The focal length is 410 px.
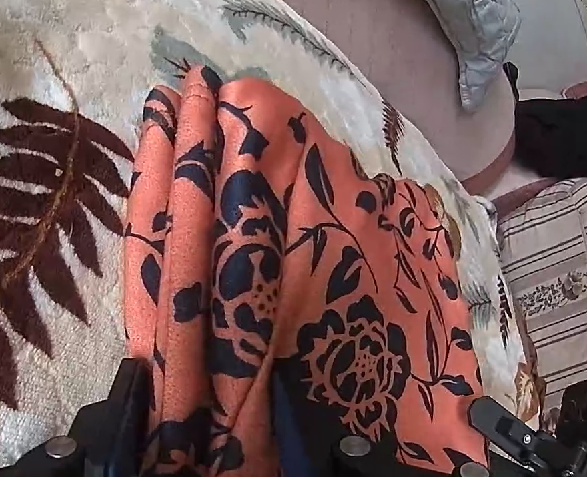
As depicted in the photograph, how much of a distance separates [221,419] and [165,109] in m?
0.11

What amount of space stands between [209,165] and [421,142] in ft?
1.81

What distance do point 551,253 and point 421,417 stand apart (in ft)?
2.55

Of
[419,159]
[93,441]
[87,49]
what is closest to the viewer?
[93,441]

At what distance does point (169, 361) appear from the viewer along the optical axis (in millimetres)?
101

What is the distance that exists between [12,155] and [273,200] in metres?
0.09

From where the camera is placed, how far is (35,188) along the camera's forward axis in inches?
4.58

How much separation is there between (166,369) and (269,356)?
29 mm

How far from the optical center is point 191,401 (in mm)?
99

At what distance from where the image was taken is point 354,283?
159 millimetres

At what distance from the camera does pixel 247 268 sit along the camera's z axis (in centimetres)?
11.7

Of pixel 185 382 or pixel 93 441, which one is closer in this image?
pixel 93 441

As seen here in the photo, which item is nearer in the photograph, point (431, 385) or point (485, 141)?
point (431, 385)

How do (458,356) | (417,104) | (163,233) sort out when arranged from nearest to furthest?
(163,233)
(458,356)
(417,104)

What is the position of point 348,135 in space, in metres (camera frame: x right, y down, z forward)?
(0.052, -0.093, 0.362)

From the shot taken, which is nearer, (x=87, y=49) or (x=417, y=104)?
(x=87, y=49)

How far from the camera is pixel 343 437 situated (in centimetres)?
8.5

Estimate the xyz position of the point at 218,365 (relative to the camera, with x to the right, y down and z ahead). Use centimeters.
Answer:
(-2.0, 3.4, 10.6)

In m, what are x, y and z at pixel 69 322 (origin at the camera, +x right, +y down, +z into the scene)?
(-0.069, 0.026, 0.111)

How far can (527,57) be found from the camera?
85.1 cm

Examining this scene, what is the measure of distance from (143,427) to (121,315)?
0.05m

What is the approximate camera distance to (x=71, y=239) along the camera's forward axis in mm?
122

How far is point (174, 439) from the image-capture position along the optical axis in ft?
0.30
